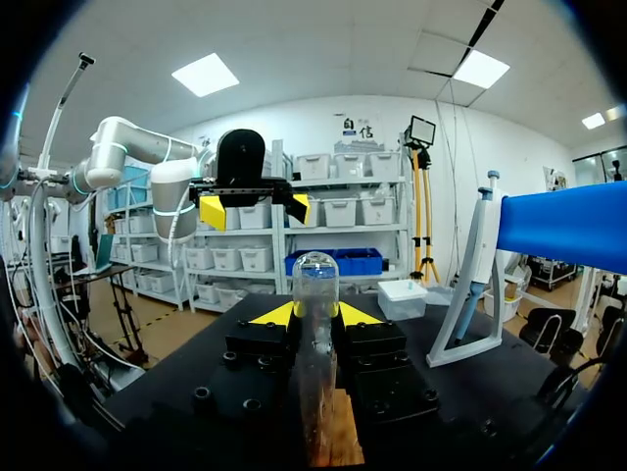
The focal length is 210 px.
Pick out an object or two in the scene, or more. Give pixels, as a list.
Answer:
- clear glass test tube (315, 281)

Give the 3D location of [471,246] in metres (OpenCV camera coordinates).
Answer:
(0.225, 0.026, 0.240)

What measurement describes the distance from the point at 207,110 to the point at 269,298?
2862 millimetres

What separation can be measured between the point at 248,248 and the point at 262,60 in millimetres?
1932

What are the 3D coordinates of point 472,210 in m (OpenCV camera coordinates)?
(1.995, -0.240, 2.111)

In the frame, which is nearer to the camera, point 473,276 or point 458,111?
point 473,276

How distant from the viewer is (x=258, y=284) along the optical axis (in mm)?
2152

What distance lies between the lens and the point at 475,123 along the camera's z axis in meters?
2.050

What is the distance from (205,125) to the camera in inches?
98.87

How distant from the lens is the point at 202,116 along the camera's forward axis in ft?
7.795

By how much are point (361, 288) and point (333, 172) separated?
47.34 inches

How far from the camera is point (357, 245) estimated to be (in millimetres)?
2309

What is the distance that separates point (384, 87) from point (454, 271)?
8.006 ft

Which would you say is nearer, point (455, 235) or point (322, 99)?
point (455, 235)

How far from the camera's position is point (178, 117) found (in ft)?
7.284

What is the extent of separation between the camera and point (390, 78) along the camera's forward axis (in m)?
1.813

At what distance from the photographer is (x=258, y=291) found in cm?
198.1

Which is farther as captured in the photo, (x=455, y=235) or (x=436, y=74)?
(x=455, y=235)
